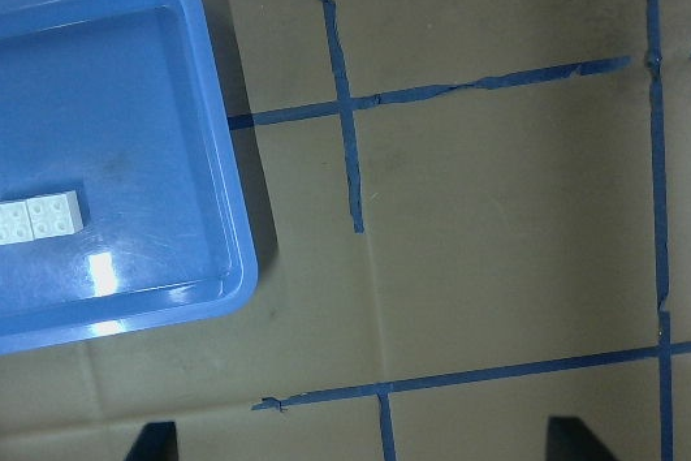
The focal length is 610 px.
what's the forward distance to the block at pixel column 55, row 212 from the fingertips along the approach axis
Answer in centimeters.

32

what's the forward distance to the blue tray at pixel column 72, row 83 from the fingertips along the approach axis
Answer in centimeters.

33

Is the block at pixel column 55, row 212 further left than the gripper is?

Yes.

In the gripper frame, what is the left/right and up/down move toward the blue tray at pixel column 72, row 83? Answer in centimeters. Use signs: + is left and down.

[+20, -12]

